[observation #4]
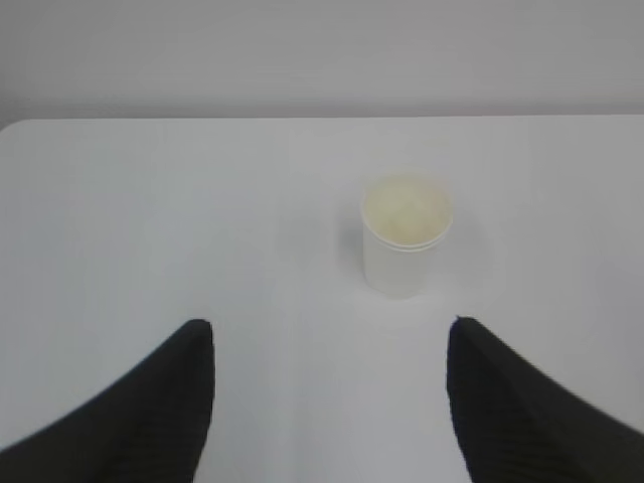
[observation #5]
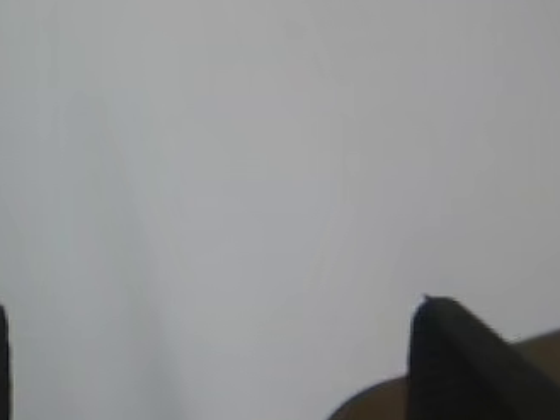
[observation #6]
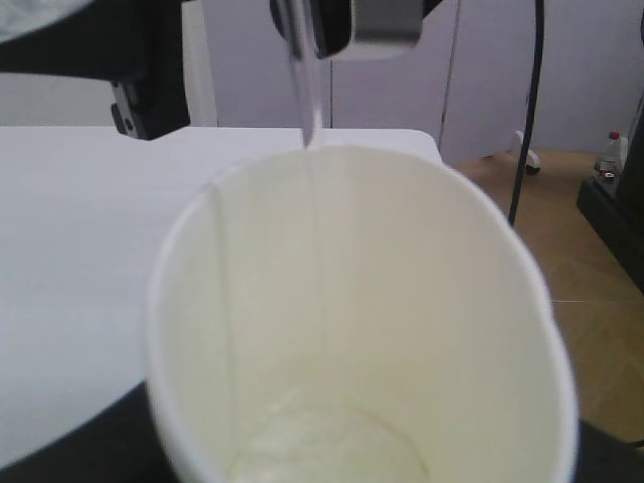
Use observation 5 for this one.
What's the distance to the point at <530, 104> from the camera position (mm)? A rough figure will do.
That's 377 millimeters.
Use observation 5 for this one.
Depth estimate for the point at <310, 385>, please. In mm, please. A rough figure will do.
Depth: 327 millimeters.
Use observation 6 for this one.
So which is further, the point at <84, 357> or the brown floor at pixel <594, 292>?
The brown floor at pixel <594, 292> lies farther out.
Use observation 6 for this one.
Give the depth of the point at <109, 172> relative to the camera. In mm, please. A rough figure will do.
Looks like 477 millimeters.
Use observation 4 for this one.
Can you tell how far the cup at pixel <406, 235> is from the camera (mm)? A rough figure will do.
It's roughly 342 millimeters from the lens.
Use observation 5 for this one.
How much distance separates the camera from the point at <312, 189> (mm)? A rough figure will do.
Its depth is about 356 millimeters.
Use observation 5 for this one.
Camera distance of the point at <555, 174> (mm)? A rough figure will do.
Roughly 366 millimeters.
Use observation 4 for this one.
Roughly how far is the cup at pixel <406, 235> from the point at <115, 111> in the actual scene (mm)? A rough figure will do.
Somewhere around 403 millimeters.
